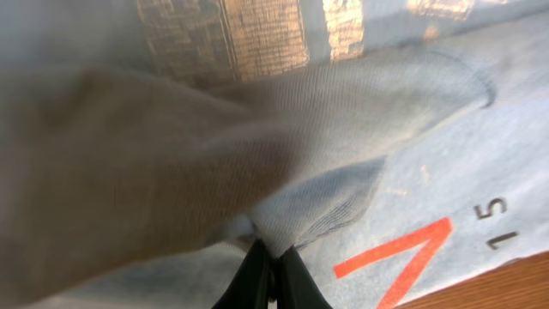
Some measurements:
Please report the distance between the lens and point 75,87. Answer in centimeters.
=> 8.8 cm
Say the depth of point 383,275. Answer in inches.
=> 4.9 in
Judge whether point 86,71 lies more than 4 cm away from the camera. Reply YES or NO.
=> YES
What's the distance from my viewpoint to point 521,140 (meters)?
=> 0.113 m
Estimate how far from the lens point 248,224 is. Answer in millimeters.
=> 106 mm
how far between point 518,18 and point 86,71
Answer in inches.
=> 5.9 in
